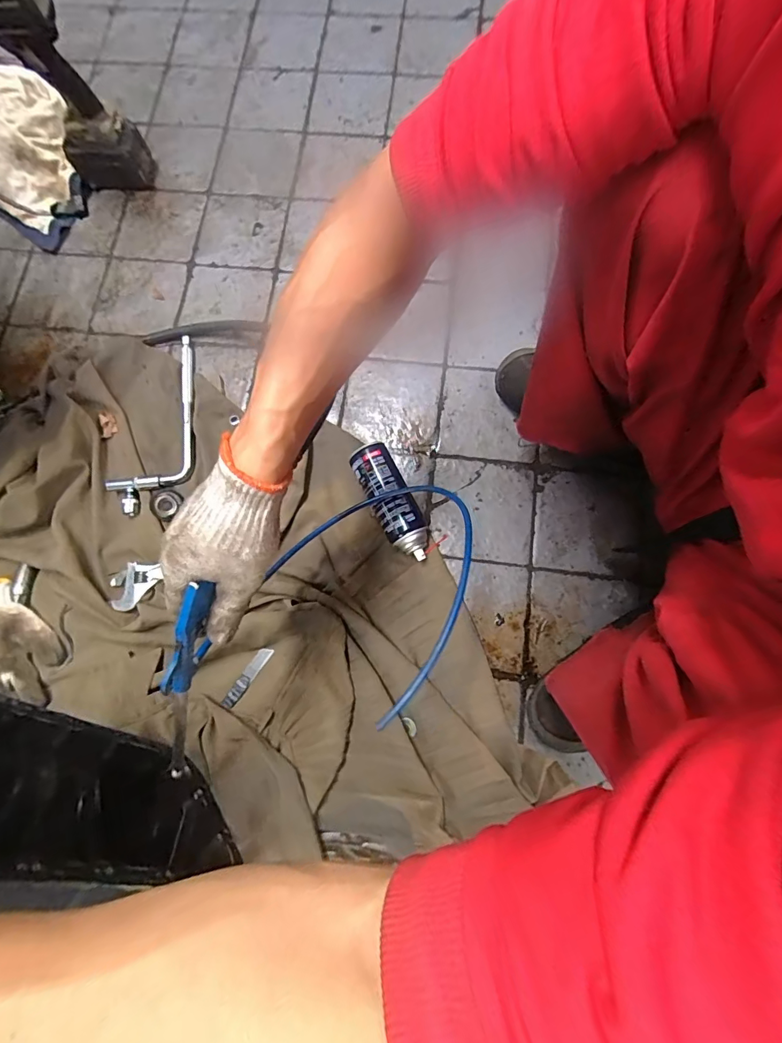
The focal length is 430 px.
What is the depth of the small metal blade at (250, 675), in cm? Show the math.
Edges: (269, 647), (225, 708)
Physical size ≈ 10.7 cm
Size in the image = √((269 − 225)² + (708 − 647)²) = 75 px
Depth = focal length × physical size ÷ size in the image = 430 × 10.7 ÷ 75 = 61.3 cm
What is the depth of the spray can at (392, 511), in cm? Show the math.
Edges: (361, 447), (424, 560)
Physical size ≈ 19.0 cm
Size in the image = √((424 − 361)² + (560 − 447)²) = 129 px
Depth = focal length × physical size ÷ size in the image = 430 × 19.0 ÷ 129 = 63.3 cm
